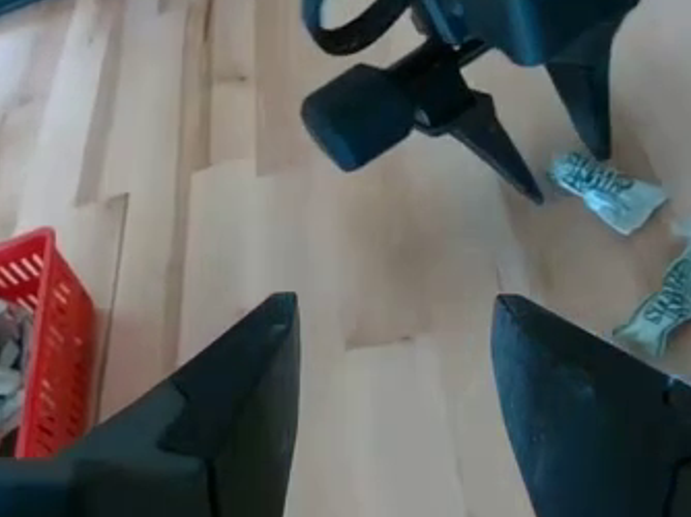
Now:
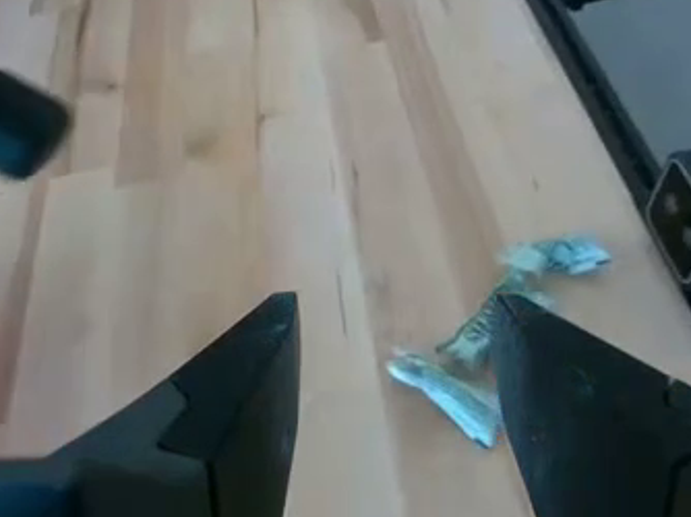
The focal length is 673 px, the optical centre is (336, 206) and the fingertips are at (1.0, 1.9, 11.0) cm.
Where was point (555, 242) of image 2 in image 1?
out of view
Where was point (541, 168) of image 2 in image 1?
out of view
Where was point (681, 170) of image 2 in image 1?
out of view
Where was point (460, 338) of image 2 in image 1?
[638, 318]
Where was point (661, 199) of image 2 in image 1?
out of view
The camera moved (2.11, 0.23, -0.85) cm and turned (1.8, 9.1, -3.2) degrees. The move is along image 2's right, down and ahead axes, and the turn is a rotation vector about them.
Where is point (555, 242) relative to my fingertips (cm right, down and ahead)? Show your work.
Same point in image 1: out of view, so can't triangulate
Depth ≈ 30.5 cm
Right of the camera = (x - centre x) · depth / focal length = (555 - 336) · 30.5 / 673 = 9.9 cm
Down from the camera = (y - centre y) · depth / focal length = (242 - 206) · 30.5 / 673 = 1.6 cm
From the fingertips = (right, down, depth) - fingertips = (9.9, 1.6, 30.5) - (1.0, 1.9, 11.0) = (8.9, -0.3, 19.5) cm
Between the fingers? no
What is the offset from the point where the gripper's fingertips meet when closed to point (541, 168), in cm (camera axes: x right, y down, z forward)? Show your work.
Same point in image 1: out of view, so can't triangulate
Depth ≈ 35.1 cm
Right of the camera = (x - centre x) · depth / focal length = (541 - 336) · 35.1 / 673 = 10.7 cm
Down from the camera = (y - centre y) · depth / focal length = (168 - 206) · 35.1 / 673 = -2.0 cm
From the fingertips = (right, down, depth) - fingertips = (10.7, -2.0, 35.1) - (1.0, 1.9, 11.0) = (9.7, -3.9, 24.1) cm
Between the fingers? no
